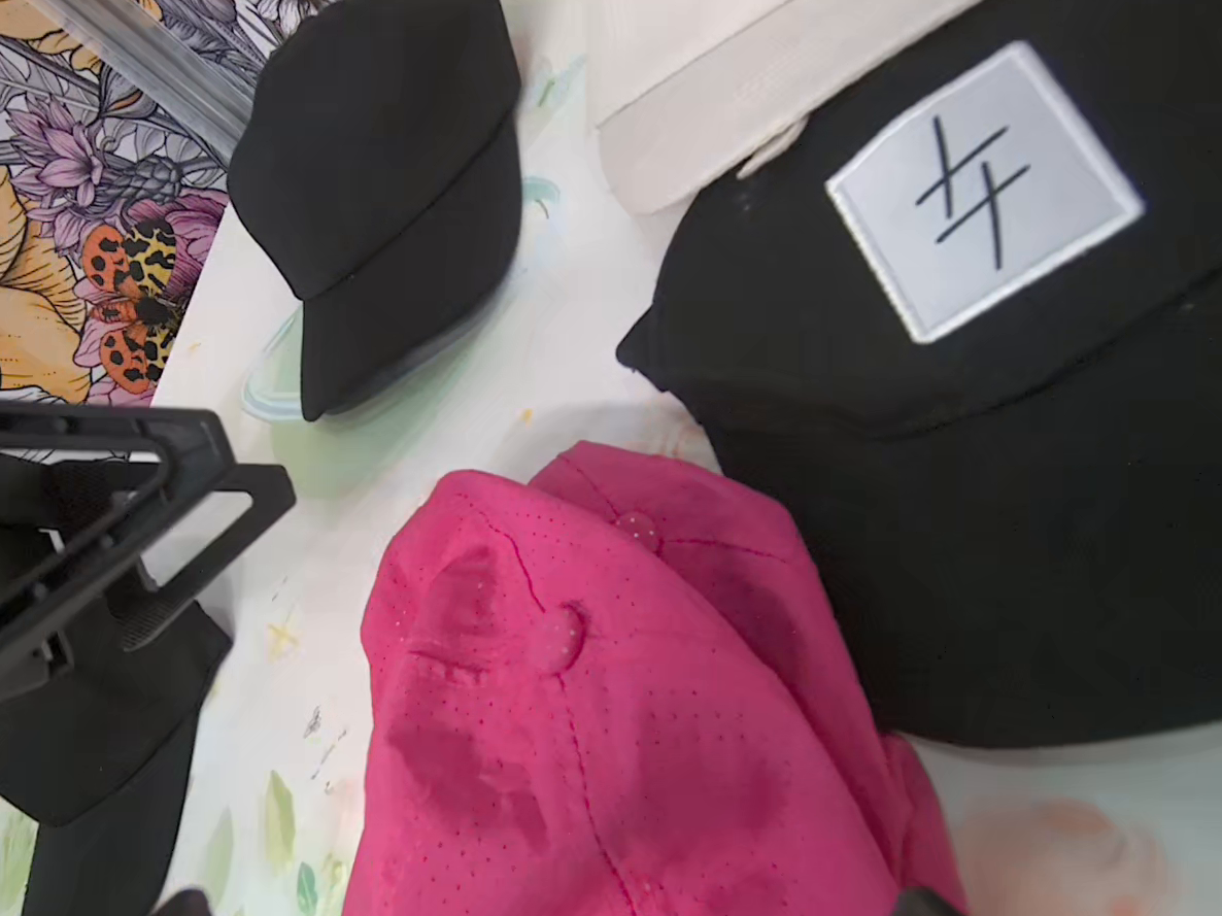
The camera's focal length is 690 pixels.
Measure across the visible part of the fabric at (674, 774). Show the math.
Physical size ≈ 13.2 cm
Opposite edges: (367, 774), (924, 774)
Apparent size = 924 − 367 = 557 px
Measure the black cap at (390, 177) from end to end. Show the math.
Physical size ≈ 17.4 cm
Opposite edges: (333, 4), (443, 333)
Apparent size = √((443 − 333)² + (333 − 4)²) = 347 px
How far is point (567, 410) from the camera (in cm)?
28.8
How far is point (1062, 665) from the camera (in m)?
0.143
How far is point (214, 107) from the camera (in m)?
0.629
